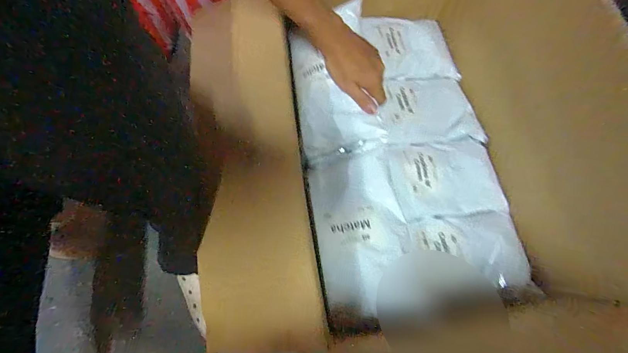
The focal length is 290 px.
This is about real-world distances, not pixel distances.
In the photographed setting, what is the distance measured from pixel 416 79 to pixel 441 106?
0.250 ft

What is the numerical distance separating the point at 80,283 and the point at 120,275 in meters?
0.07

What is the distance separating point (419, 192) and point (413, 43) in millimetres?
306

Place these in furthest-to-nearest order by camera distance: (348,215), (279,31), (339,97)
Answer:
(279,31) > (339,97) > (348,215)

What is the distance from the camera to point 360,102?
1.530ft

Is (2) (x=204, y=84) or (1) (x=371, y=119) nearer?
(1) (x=371, y=119)

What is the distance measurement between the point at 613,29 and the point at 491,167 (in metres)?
0.30

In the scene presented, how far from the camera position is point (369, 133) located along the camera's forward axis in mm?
462

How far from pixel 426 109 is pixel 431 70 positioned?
0.09 meters

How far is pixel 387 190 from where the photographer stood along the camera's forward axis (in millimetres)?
442

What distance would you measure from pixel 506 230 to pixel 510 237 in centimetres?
1.2

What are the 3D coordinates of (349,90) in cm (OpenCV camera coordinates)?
(5.7, -13.8, 46.5)

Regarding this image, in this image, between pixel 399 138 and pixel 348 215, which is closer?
pixel 348 215

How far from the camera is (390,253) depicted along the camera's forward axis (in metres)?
0.41

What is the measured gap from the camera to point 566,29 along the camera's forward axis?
0.51 m

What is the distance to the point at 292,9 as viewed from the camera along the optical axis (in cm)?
40.6

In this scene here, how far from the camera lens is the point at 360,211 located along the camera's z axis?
435 mm

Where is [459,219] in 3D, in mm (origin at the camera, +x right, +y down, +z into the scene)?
(237, 70, 472)

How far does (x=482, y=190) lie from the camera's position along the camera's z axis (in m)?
0.49

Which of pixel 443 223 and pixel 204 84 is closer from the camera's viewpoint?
pixel 443 223

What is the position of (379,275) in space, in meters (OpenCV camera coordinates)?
(0.089, 0.136, 0.398)

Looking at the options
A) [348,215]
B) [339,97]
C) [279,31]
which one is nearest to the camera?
[348,215]

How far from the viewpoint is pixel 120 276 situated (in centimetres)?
58.6
